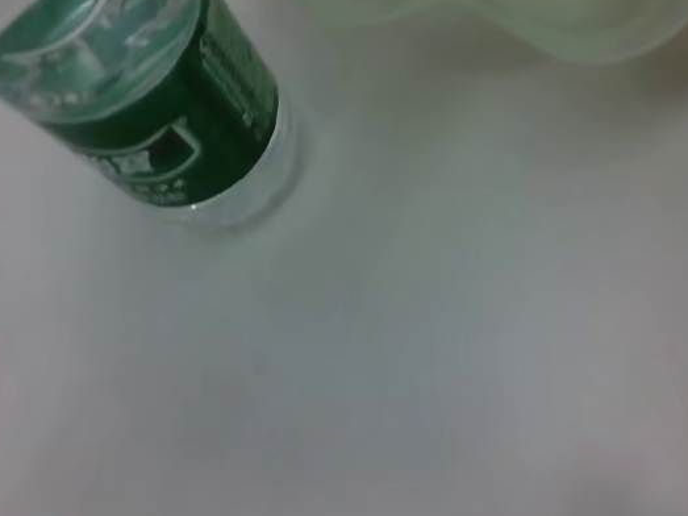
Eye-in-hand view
(1) Can you tell how much farther the camera is from the point at <390, 17> than from the point at <125, 179> in meters?
Solution: Roughly 0.055 meters.
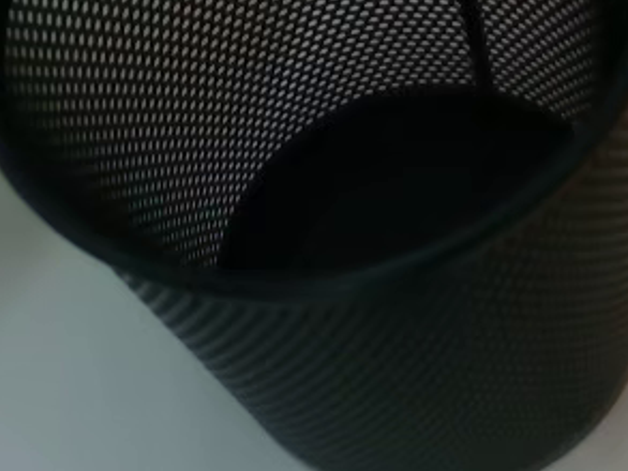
(2) Can you tell how much farther the camera is from the point at <359, 97> than from the point at <153, 213> in meters?
Solution: Roughly 0.038 meters.
